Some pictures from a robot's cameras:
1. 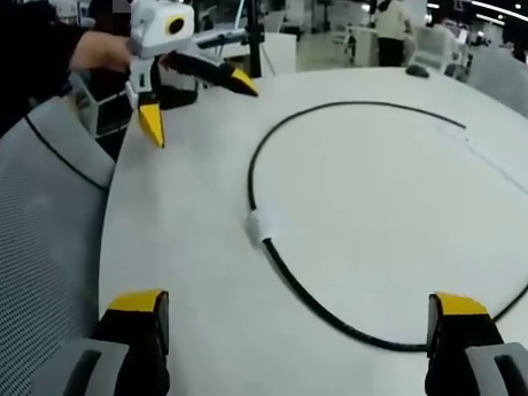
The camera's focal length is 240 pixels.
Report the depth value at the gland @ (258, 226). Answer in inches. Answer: Looks like 8.9 in.
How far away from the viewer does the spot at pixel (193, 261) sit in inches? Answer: The depth is 8.3 in.
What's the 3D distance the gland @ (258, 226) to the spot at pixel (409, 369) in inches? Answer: I'd say 7.0 in.
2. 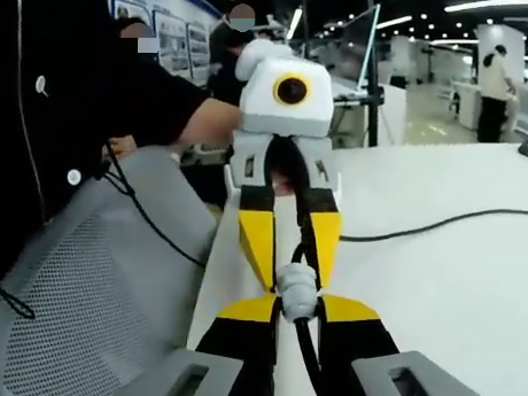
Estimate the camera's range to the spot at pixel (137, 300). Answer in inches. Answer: Roughly 8.5 in from the viewpoint.
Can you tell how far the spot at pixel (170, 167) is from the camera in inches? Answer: Around 13.8 in.
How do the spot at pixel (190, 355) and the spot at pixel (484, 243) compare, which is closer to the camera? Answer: The spot at pixel (190, 355), I think.
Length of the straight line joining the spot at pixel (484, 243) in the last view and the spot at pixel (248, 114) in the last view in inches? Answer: Around 14.4 in, point to point.
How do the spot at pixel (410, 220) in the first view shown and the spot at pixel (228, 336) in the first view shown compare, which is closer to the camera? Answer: The spot at pixel (228, 336) in the first view shown is closest.
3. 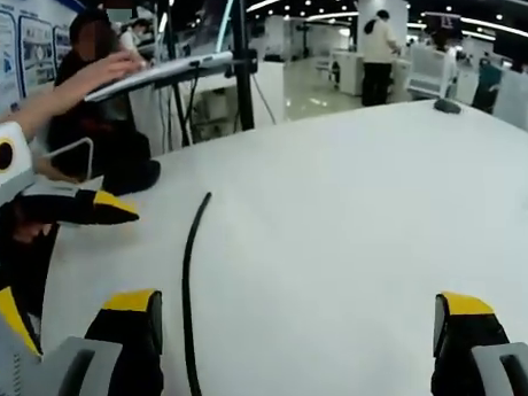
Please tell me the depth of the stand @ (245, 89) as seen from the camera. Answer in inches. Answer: I'd estimate 21.6 in.
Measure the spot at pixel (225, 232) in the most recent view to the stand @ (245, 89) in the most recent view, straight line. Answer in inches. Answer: The distance is about 17.0 in.
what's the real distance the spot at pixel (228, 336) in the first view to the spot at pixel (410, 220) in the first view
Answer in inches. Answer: Roughly 8.0 in.
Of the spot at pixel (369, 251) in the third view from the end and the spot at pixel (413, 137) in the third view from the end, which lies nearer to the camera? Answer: I'd say the spot at pixel (369, 251) in the third view from the end.
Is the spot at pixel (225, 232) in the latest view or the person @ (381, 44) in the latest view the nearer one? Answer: Should be the spot at pixel (225, 232) in the latest view.
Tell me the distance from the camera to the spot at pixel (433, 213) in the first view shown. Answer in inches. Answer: Close to 8.7 in.
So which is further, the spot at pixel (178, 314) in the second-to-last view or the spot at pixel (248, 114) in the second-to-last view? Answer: That would be the spot at pixel (178, 314) in the second-to-last view.
